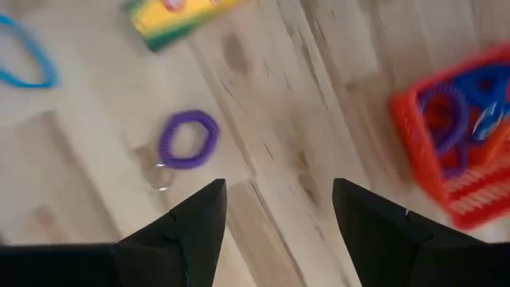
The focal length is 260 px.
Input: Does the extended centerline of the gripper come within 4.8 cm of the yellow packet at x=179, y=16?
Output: No
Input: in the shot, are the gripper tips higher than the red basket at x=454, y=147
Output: No.
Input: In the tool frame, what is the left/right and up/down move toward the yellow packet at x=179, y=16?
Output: The gripper should go 0.071 m left and 0.077 m up.
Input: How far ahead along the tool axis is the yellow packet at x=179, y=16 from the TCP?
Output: Around 0.119 m to go.
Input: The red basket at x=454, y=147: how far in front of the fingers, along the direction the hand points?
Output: 0.107 m.
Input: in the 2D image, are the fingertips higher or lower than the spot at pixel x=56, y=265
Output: In the 2D image, the fingertips appear higher than the spot at pixel x=56, y=265.
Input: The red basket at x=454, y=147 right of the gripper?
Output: Yes
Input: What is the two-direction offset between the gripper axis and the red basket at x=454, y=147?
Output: The alignment correction needed for the red basket at x=454, y=147 in the tool frame is 0.155 m right and 0.024 m down.
